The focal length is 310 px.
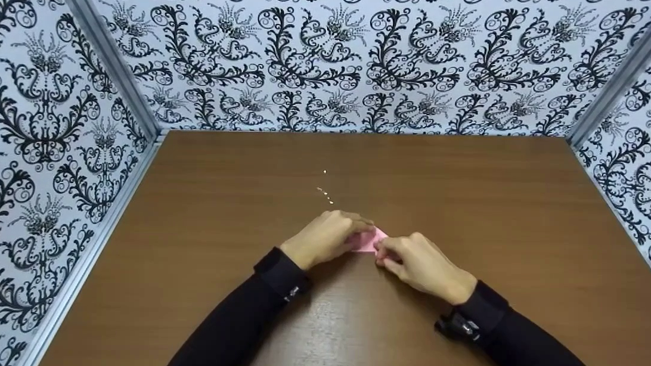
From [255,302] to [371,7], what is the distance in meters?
0.604

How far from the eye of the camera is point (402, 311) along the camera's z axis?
0.547m

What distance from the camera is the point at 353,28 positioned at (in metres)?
0.675

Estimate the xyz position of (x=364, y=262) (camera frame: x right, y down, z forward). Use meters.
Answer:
(0.079, 0.159, 0.620)

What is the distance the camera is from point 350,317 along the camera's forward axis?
0.540 m

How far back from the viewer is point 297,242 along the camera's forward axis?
0.527 metres

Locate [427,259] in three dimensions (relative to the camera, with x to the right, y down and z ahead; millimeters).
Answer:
(167, 124, 503)

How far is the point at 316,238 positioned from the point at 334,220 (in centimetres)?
4.7

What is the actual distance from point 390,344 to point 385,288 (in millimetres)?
101

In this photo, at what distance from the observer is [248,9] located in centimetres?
66.2

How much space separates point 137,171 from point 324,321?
662 mm

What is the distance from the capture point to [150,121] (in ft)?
2.940

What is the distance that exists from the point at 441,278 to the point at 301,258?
0.227m

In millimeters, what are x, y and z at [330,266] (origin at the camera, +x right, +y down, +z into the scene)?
(10, 167, 616)

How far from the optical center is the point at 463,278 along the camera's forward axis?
0.486 meters

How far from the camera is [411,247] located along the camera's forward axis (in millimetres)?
516

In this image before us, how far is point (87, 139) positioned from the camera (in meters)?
0.707

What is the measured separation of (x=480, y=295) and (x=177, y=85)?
827 millimetres
